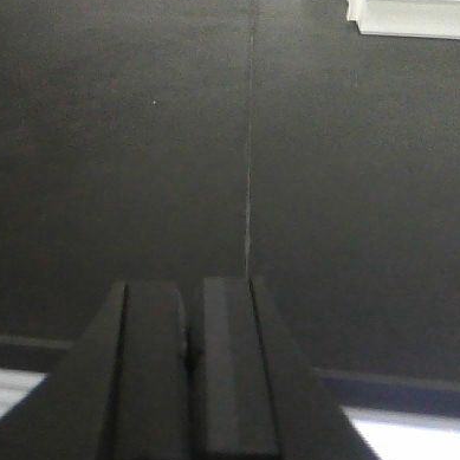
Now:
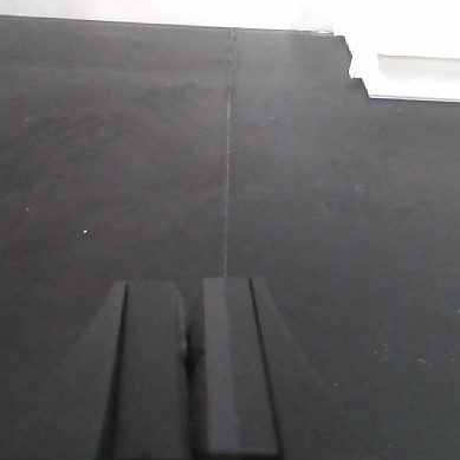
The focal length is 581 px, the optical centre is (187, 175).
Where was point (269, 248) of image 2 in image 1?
[277, 114]
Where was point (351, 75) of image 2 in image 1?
[348, 18]
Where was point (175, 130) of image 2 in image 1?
[210, 52]
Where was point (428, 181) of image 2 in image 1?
[396, 82]
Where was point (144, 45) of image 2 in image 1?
out of view
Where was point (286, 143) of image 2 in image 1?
[293, 60]
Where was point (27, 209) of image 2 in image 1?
[109, 92]
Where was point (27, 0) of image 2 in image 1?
out of view
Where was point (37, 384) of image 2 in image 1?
[130, 170]
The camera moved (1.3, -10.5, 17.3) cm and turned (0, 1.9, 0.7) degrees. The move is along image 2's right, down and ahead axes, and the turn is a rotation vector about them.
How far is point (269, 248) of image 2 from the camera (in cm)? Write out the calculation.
In image 1: (277, 114)
Lens distortion: small
With the camera's turn undone = (277, 114) rotated by (0, -1.9, -0.7) degrees = (257, 113)
Parallax in y = 113 - 248 = -135 px
Pixels from centre = 113 - 175 = -62 px
Depth = (focal length * move down - pixels from centre * move ahead) / parallax = (581 * (-10.5) - (-62) * 17.3) / (-135) = (-6100.5 - (-1072.6)) / (-135) = -5027.9 / (-135) = 37.2 cm
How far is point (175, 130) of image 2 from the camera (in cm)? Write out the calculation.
In image 1: (210, 52)
Lens distortion: small
With the camera's turn undone = (210, 52) rotated by (0, -1.9, -0.7) degrees = (189, 52)
Parallax in y = 52 - 130 = -78 px
Pixels from centre = 52 - 175 = -123 px
Depth = (focal length * move down - pixels from centre * move ahead) / parallax = (581 * (-10.5) - (-123) * 17.3) / (-78) = (-6100.5 - (-2127.9)) / (-78) = -3972.6 / (-78) = 50.9 cm
